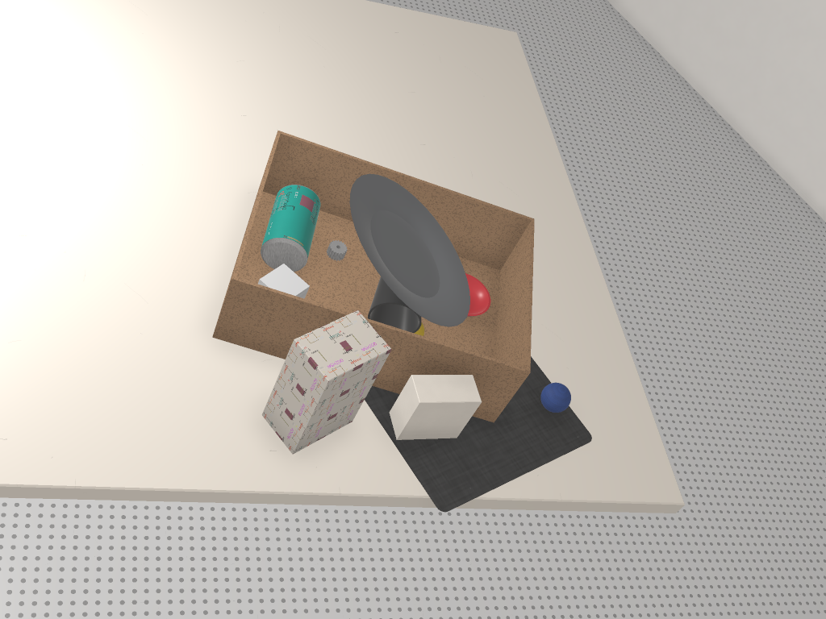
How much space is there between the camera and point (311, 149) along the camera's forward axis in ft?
4.829

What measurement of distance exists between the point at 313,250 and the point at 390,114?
15.28 inches

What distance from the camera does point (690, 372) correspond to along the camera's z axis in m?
2.704

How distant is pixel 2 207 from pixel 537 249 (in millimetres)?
817

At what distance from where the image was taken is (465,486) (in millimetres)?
1329

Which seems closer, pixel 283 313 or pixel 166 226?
pixel 283 313

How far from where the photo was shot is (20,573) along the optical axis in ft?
5.835

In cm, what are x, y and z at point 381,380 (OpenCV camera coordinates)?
(-4.2, 9.6, 137.1)

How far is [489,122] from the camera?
1.858 metres

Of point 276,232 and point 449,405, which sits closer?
point 449,405

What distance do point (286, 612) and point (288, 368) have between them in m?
0.855

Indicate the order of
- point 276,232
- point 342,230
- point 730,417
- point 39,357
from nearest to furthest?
point 39,357 → point 276,232 → point 342,230 → point 730,417

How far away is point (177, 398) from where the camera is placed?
1264 millimetres

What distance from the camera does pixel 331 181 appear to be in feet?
4.961

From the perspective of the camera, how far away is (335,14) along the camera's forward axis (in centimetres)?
190.7

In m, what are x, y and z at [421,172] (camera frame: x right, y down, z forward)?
(0.014, -0.229, 1.704)

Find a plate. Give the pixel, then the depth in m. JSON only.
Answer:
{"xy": [410, 250], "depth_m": 1.420}

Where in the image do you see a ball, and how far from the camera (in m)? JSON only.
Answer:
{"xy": [556, 397], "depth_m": 1.432}

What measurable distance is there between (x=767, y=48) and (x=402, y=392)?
8.514ft
